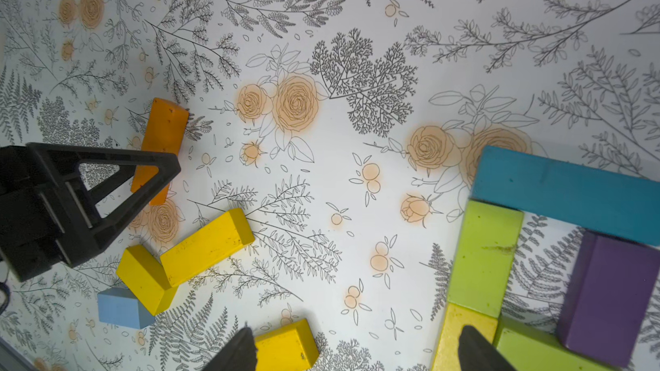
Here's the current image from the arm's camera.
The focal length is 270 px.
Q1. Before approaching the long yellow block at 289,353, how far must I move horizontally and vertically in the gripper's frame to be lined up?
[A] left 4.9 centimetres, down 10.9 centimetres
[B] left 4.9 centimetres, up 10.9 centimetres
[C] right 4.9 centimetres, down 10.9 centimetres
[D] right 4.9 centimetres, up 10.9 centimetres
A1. A

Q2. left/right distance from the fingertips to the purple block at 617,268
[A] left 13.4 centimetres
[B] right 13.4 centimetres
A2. B

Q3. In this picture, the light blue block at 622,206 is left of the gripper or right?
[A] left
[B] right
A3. B

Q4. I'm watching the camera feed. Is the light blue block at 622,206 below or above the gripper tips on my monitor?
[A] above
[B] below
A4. A

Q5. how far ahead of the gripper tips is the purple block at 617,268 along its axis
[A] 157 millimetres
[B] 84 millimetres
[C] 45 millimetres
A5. C

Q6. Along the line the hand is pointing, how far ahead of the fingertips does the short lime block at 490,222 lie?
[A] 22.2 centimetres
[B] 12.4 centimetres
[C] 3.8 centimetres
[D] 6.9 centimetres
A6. D

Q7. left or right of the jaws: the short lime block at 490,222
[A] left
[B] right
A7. B

